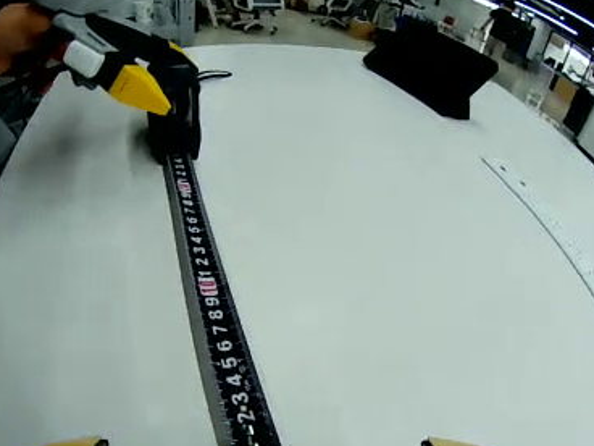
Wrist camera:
What's the depth of pixel x=363, y=225 in this frame?
a: 13.9 cm
b: 27.1 cm
b
Give me the range from the camera to pixel x=368, y=299.
a: 21.8 cm
b: 11.5 cm
a
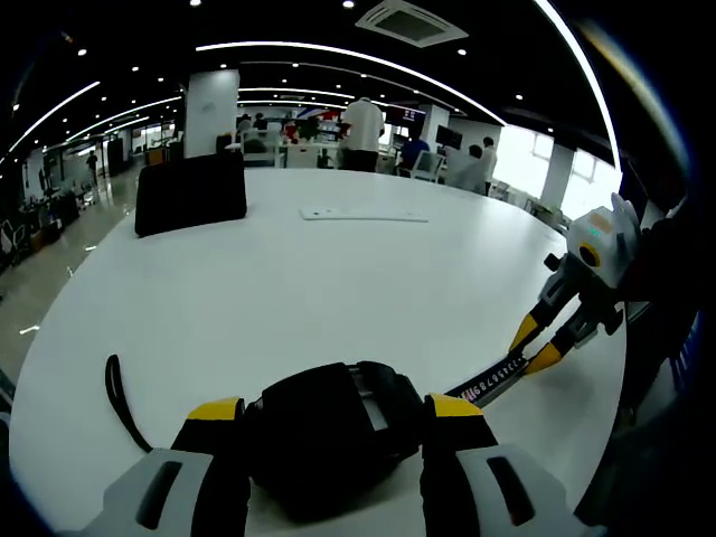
What's the depth of pixel x=420, y=187 in this frame?
a: 26.9 cm
b: 14.6 cm
c: 49.5 cm
d: 91.1 cm
d
Give me the range from the camera to pixel x=251, y=336.
a: 19.7 cm
b: 29.4 cm
a
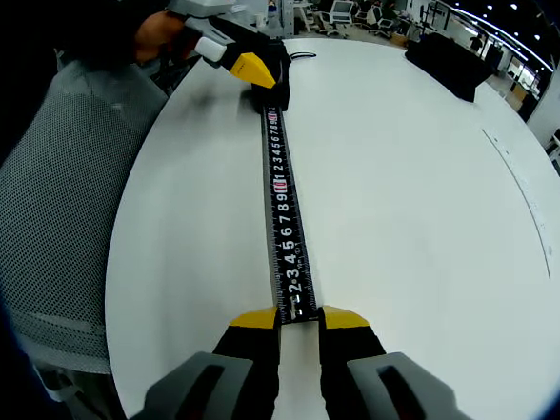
What's the depth of pixel x=315, y=348 in this frame?
a: 6.1 cm
b: 11.0 cm
b
Give me the range from the camera to pixel x=301, y=353.
a: 37.5 cm
b: 69.2 cm
c: 11.0 cm
d: 20.3 cm
c
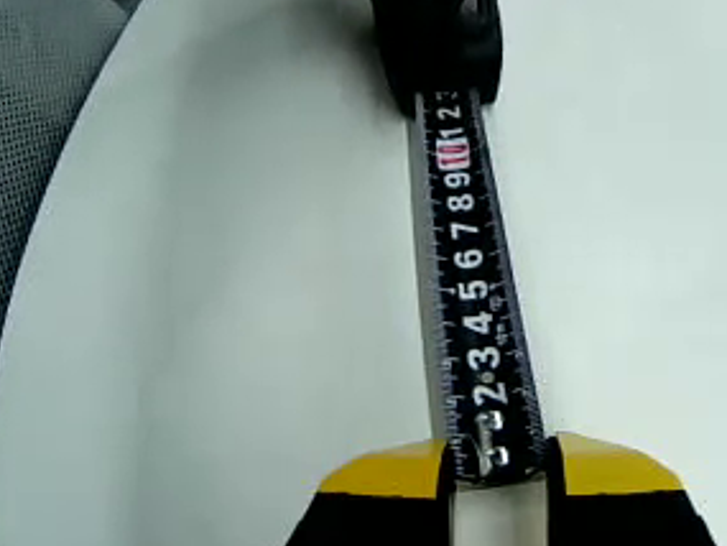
What's the depth of pixel x=128, y=197 in this frame?
a: 14.5 cm
b: 21.2 cm
b
Give me the range from the camera to pixel x=139, y=82.
a: 12.5 cm
b: 8.7 cm
c: 17.8 cm
d: 25.5 cm
d
